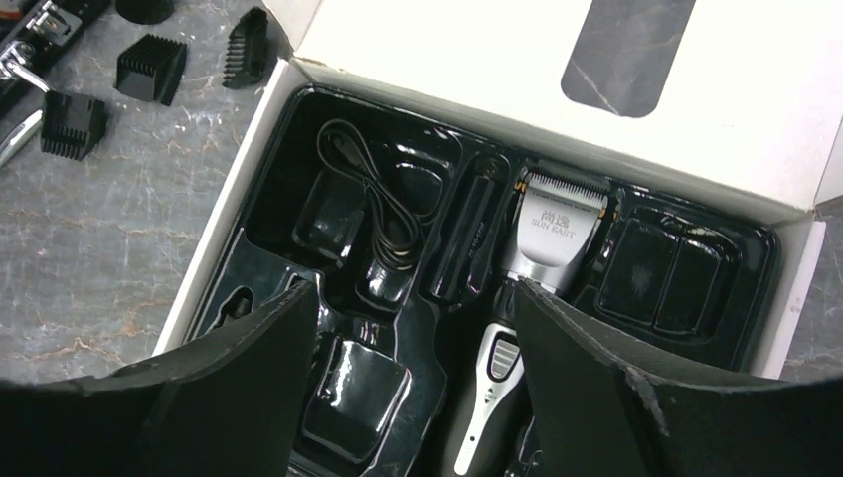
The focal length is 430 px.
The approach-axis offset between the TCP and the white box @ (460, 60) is 12.7 cm.
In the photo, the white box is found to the right of the gripper.
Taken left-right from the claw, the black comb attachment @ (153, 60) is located 19.9 cm to the left.
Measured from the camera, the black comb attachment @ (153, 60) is 32.0 cm away.
